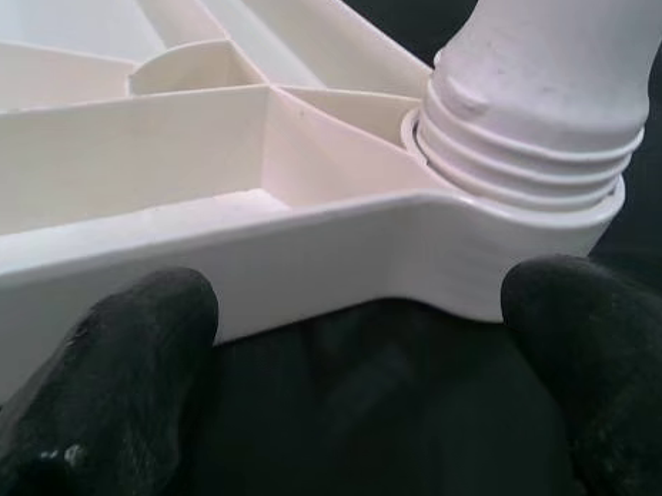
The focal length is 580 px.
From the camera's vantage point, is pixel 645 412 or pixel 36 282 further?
pixel 36 282

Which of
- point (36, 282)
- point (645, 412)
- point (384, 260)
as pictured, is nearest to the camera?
point (645, 412)

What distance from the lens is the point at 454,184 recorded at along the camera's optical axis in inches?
5.37

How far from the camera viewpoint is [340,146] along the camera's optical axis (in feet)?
0.509

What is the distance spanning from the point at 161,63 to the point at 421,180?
0.099 metres

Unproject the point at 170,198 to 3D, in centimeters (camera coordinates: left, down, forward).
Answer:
(4.9, -1.5, 17.3)

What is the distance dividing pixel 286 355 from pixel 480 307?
5.1 cm

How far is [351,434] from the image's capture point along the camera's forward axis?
0.427 feet

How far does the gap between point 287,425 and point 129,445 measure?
69mm

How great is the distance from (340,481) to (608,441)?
2.54 inches

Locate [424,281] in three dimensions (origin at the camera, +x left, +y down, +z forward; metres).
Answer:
(-0.024, 0.009, 0.152)

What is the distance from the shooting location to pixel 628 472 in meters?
0.068

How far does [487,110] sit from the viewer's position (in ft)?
0.418

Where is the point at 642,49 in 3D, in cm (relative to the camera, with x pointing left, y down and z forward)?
(-6.4, -4.1, 11.9)

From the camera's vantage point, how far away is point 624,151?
130 mm

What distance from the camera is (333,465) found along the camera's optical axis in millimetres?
124

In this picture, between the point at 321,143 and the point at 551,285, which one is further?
the point at 321,143

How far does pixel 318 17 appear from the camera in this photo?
228mm

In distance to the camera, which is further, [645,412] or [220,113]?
[220,113]

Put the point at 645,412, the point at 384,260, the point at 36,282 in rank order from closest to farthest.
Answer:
the point at 645,412, the point at 36,282, the point at 384,260

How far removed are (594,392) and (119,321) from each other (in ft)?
0.198

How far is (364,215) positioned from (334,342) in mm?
40

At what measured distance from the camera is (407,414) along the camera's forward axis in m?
0.135
